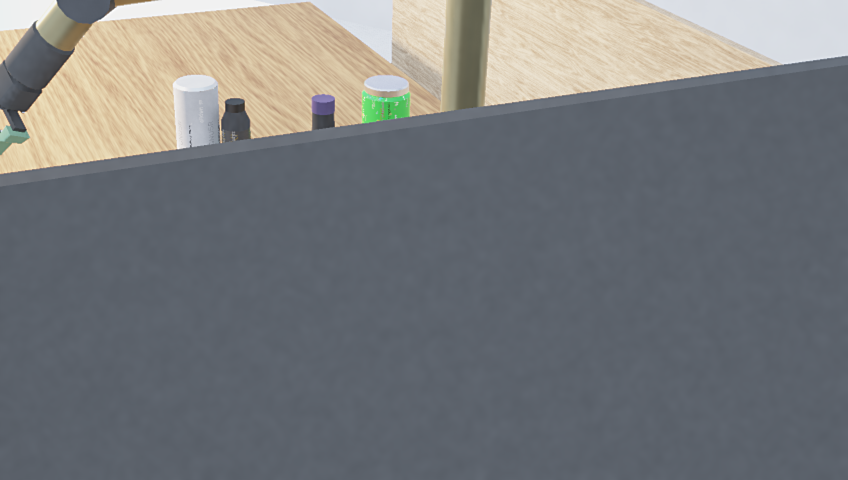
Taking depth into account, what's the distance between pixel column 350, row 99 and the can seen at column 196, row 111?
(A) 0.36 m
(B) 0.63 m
(B) 0.63 m
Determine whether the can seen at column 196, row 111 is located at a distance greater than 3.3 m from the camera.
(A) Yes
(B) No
(B) No
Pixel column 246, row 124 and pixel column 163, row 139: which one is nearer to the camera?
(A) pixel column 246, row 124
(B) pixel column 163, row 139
(A) pixel column 246, row 124
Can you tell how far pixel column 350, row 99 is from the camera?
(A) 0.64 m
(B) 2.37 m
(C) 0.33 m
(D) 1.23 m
(B) 2.37 m
